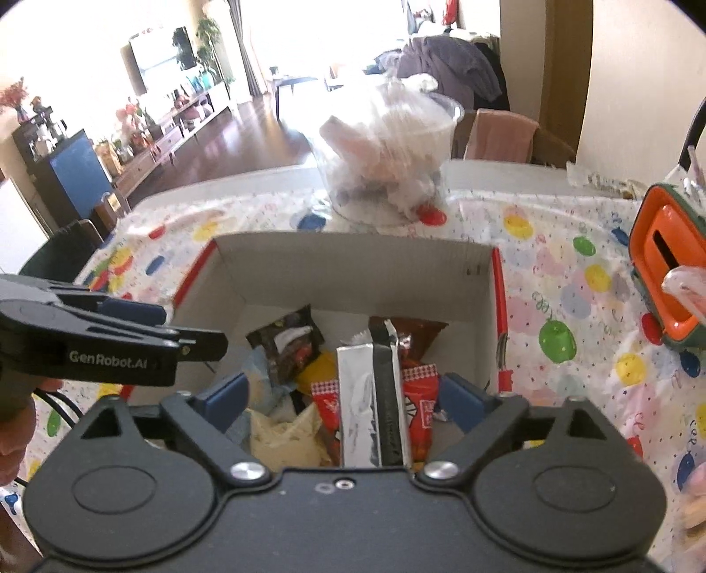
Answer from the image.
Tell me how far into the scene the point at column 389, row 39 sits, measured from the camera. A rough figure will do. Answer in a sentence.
The estimated depth of the point at column 389, row 39 from the camera is 11 feet.
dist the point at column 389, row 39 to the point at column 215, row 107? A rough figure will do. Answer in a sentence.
The distance of the point at column 389, row 39 from the point at column 215, row 107 is about 8 feet.
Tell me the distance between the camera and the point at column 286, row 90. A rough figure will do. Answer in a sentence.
The depth of the point at column 286, row 90 is 10 feet.
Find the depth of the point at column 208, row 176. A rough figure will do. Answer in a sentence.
The point at column 208, row 176 lies at roughly 8 feet from the camera.
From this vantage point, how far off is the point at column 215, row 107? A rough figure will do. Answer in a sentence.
The z-distance from the camera to the point at column 215, row 107 is 11 feet.
